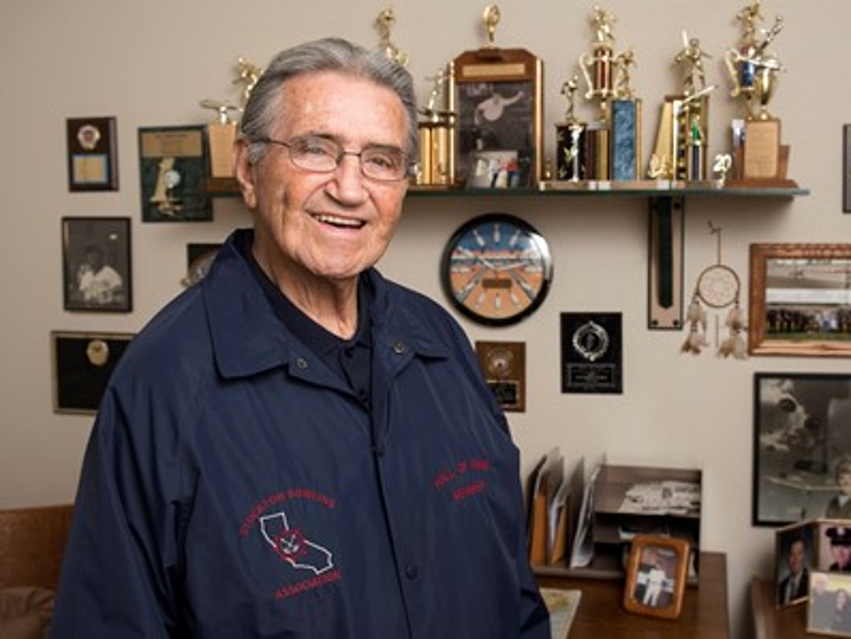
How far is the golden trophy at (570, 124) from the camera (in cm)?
242.0
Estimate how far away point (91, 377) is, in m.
2.788
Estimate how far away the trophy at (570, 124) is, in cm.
242.0
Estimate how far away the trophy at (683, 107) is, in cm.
237.3
